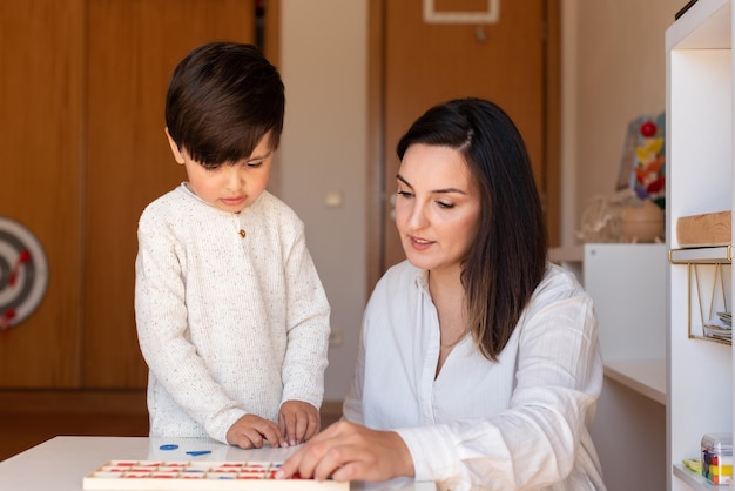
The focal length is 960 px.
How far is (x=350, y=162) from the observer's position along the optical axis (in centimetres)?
494

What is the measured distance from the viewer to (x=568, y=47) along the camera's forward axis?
4.78m

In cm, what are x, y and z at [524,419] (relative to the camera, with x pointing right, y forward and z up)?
(18, 107, -19)

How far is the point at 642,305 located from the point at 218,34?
297 cm

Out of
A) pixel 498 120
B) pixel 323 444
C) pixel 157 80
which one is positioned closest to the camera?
pixel 323 444

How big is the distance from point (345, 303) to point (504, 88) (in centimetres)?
135

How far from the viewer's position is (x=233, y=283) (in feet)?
4.86

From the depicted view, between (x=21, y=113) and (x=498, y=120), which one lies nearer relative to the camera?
(x=498, y=120)

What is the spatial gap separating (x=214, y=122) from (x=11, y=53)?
3.98m

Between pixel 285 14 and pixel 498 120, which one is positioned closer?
pixel 498 120

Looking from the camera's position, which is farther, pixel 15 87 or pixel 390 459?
pixel 15 87

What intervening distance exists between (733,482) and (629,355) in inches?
57.6

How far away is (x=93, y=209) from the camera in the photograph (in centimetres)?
498

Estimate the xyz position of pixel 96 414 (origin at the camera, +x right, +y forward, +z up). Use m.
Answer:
(-1.38, 4.92, -0.86)

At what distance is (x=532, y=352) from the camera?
1241 mm

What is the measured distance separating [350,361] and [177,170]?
1316mm

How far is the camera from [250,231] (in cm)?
154

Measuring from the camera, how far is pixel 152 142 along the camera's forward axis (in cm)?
493

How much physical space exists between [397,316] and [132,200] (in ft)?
12.0

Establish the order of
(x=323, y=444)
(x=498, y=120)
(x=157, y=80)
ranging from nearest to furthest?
1. (x=323, y=444)
2. (x=498, y=120)
3. (x=157, y=80)

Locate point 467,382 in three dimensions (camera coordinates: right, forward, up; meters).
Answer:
(0.14, 1.38, -0.20)

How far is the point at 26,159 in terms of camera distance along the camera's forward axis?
4977 millimetres

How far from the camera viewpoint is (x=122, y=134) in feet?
16.2
